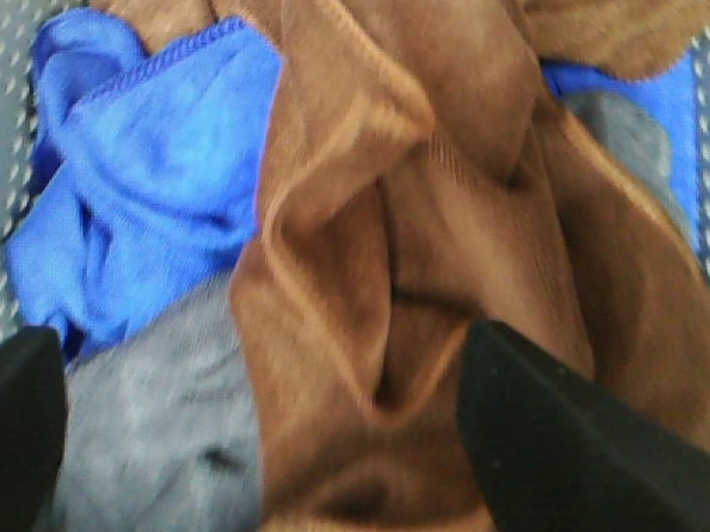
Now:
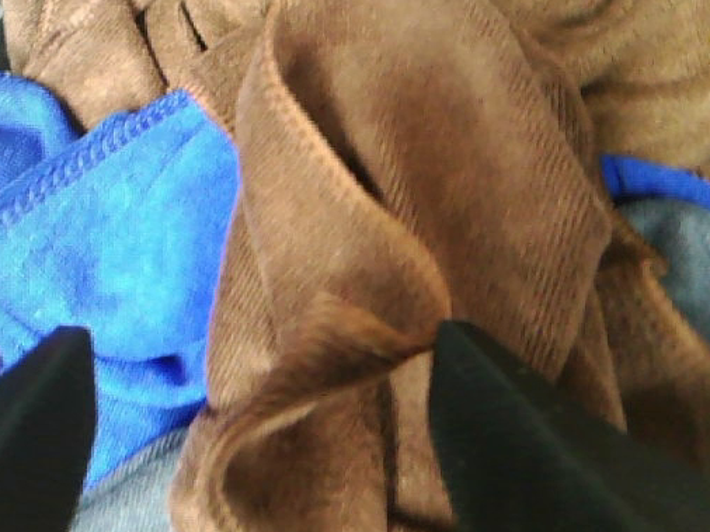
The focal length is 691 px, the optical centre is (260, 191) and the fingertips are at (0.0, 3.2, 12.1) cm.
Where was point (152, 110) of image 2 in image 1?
[209, 32]
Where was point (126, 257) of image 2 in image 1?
[190, 137]
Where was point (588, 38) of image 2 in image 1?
out of view
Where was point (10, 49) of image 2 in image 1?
[93, 0]
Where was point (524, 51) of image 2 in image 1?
out of view
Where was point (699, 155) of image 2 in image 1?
[608, 50]
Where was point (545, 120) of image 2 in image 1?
[496, 6]
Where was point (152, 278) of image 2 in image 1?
[211, 150]
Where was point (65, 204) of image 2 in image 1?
[146, 94]
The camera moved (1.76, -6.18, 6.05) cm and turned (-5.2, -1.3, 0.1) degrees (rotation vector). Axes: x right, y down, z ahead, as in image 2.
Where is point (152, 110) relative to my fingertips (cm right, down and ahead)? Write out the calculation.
Same point in image 1: (209, 32)
Lens distortion: small
With the camera's turn undone = (209, 32) rotated by (5.2, 1.3, -0.1) degrees = (223, -35)
Disparity in y = -35 − 110 = -145 px
Pixels from centre = -35 − 191 = -226 px
Depth = (focal length × move down − pixels from centre × move ahead) / disparity = (691 × (-6.18) − (-226) × 6.05) / (-145) = (-4270.38 − (-1367.3)) / (-145) = -2903.08 / (-145) = 20.0 cm
Right of the camera = (x − centre x) × depth / focal length = (152 − 260) × 20.0 / 691 = -3.1 cm
Down from the camera = (y − centre y) × depth / focal length = (110 − 191) × 20.0 / 691 = -2.3 cm
From the fingertips = (right, down, depth) − fingertips = (-3.1, -2.3, 20.0) − (0.0, 3.2, 12.1) = (-3.1, -5.5, 7.9) cm
Would the fingertips close on that exact spot? no
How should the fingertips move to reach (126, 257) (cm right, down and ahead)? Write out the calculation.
Same point in image 1: (190, 137)
Lens distortion: small
With the camera's turn undone = (190, 137) rotated by (5.2, 1.3, -0.1) degrees = (205, 74)
Disparity in y = 74 − 257 = -183 px
Pixels from centre = 74 − 191 = -117 px
Depth = (focal length × move down − pixels from centre × move ahead) / disparity = (691 × (-6.18) − (-117) × 6.05) / (-183) = (-4270.38 − (-707.85)) / (-183) = -3562.53 / (-183) = 19.5 cm
Right of the camera = (x − centre x) × depth / focal length = (126 − 260) × 19.5 / 691 = -3.8 cm
Down from the camera = (y − centre y) × depth / focal length = (257 − 191) × 19.5 / 691 = 1.9 cm
From the fingertips = (right, down, depth) − fingertips = (-3.8, 1.9, 19.5) − (0.0, 3.2, 12.1) = (-3.8, -1.3, 7.4) cm
Would the fingertips close on that exact spot? no
